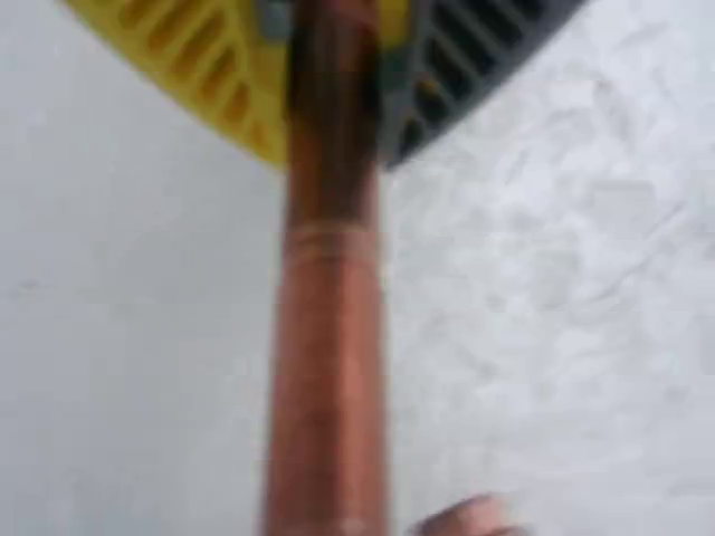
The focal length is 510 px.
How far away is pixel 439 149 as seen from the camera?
0.183 m

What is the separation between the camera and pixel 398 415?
23.0 centimetres

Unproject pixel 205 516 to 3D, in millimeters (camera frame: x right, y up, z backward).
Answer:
(-70, -127, -254)

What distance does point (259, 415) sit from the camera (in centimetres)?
23.1

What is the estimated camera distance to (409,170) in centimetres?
18.6

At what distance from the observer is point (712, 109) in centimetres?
17.7

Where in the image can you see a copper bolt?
[325,336]

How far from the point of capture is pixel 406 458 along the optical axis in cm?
24.0

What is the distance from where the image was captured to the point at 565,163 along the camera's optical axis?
0.606 feet

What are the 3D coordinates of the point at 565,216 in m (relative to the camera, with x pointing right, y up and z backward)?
(0.083, 0.017, -0.193)

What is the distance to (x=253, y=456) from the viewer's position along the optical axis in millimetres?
240
